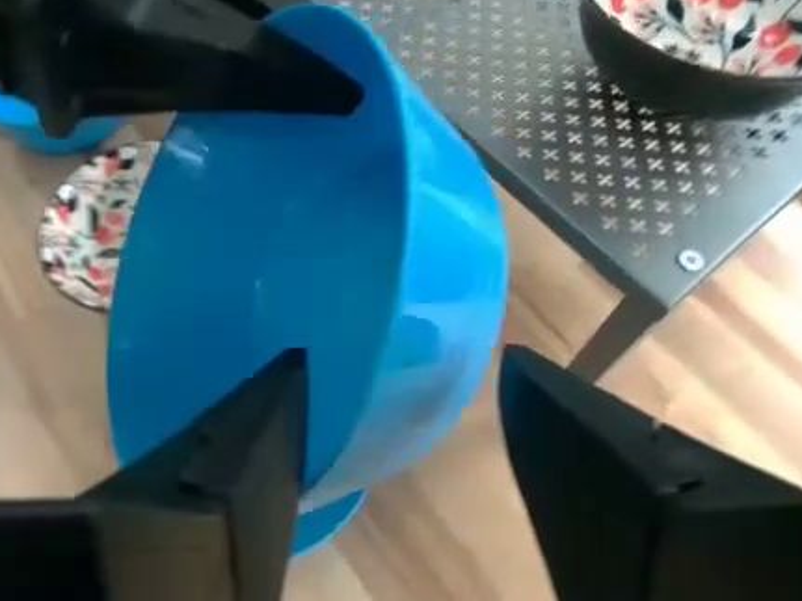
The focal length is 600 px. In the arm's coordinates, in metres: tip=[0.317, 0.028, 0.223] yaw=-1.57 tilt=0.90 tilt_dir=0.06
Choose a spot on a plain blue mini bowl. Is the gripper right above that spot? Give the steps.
Plain blue mini bowl: at (304, 250)
Spot straight below the gripper: (412, 372)
Offset right in the picture ≈ -0.030 m
Offset up in the picture ≈ 0.061 m
Picture right, in the arm's axes = (cos(yaw), sin(yaw)) = (cos(-1.57), sin(-1.57)) = (0.001, -1.000)
Picture up, in the arm's axes = (-sin(yaw), cos(yaw)) = (1.000, 0.001)
Move = offset right · picture right + offset up · picture up = -0.030 · (0.001, -1.000) + 0.061 · (1.000, 0.001) = (0.061, 0.030) m
Goal = tip + move = (0.317, 0.028) + (0.061, 0.030) = (0.378, 0.058) m
Distance to move = √(0.061² + 0.030²) = 0.068 m
Lined up (within 0.02 m)? 0.068 ≥ 0.02, so no
